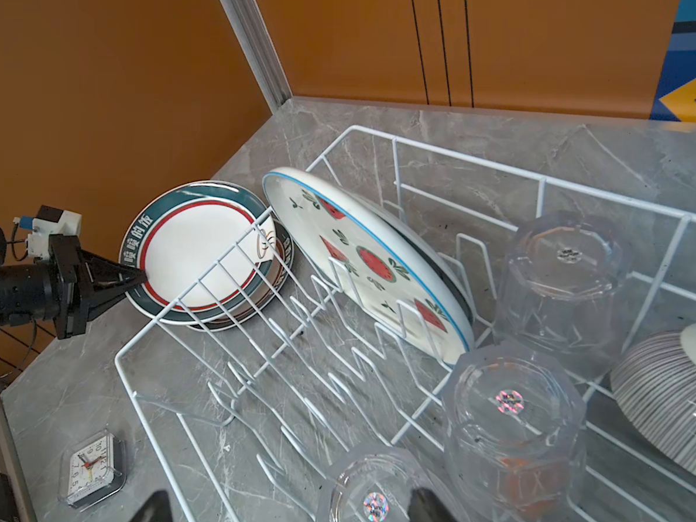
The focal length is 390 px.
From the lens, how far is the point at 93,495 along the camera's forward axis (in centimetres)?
36.1

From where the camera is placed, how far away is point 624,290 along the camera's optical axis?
25.7cm

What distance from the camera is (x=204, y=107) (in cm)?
73.3

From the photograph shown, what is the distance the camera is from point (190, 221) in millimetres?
512

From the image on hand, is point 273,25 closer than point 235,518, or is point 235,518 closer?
point 235,518

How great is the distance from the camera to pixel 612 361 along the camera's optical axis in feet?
0.96

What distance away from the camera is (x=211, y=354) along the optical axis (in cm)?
45.2

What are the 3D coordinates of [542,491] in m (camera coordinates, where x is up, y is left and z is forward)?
(-0.114, -0.099, 0.218)

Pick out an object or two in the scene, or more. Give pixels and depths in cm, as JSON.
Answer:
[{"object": "tumbler", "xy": [374, 509], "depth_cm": 20.5}]

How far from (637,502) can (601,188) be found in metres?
0.28

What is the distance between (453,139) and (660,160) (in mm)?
211

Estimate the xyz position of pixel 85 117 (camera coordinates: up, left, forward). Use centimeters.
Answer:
(21.4, 42.0, 58.4)

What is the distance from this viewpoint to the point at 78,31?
551 mm

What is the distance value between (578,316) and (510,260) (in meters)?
0.05

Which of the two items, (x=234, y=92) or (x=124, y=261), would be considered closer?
(x=124, y=261)

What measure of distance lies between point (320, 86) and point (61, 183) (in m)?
0.49

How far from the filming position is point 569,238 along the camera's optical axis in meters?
0.28

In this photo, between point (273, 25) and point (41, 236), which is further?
point (273, 25)
